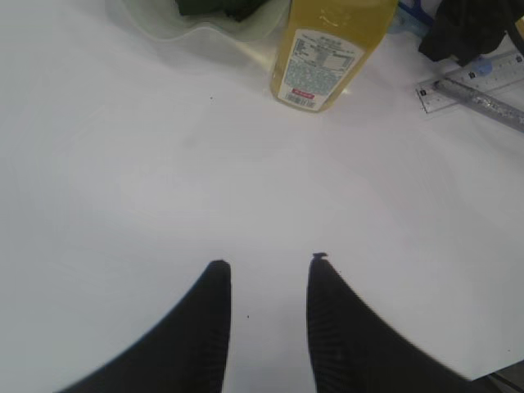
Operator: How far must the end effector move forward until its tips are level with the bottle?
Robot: approx. 14.6 cm
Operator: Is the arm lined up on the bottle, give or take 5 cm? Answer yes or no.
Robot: no
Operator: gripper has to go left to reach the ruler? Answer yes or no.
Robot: no
